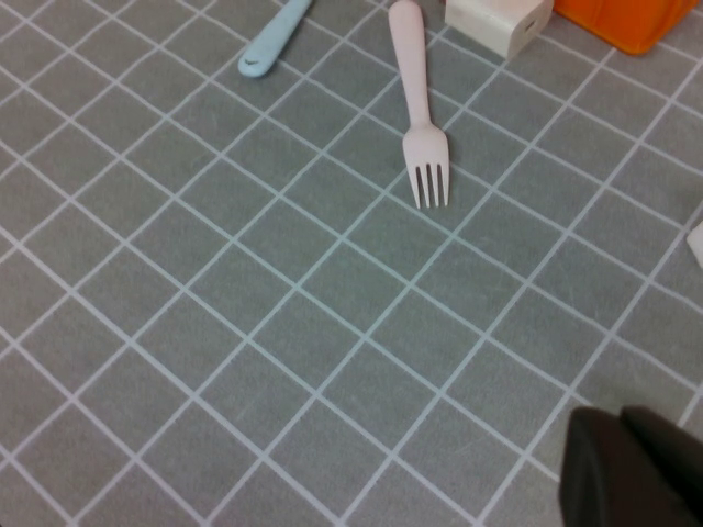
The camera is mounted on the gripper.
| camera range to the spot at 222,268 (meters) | 0.377 |
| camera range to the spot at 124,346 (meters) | 0.359 |
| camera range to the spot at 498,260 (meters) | 0.372 |
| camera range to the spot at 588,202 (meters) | 0.387 |
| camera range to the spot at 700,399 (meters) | 0.334 |
